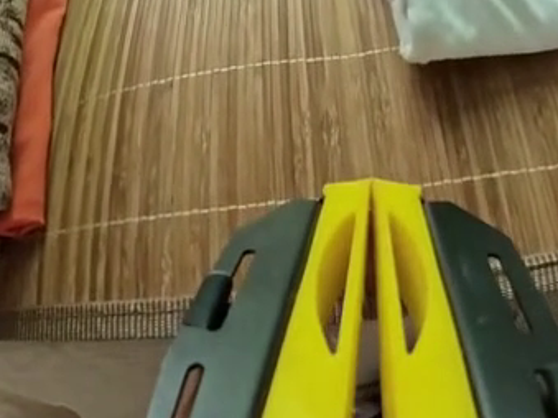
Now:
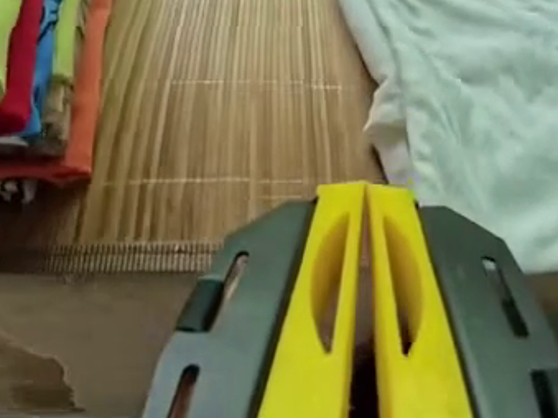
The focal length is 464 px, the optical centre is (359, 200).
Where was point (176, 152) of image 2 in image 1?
[132, 176]
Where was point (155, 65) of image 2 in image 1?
[108, 66]
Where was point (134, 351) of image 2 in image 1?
[133, 399]
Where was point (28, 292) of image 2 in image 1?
[13, 353]
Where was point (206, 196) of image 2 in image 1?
[163, 234]
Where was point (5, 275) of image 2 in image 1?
out of view
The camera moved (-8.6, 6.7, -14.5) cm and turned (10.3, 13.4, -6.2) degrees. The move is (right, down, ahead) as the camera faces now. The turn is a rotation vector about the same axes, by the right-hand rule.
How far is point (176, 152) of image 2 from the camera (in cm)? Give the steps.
In image 1: (132, 176)
Lens distortion: too large to triangulate
Estimated depth: about 45.6 cm
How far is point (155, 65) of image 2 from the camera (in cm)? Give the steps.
In image 1: (108, 66)
Lens distortion: too large to triangulate
Estimated depth: about 50.9 cm
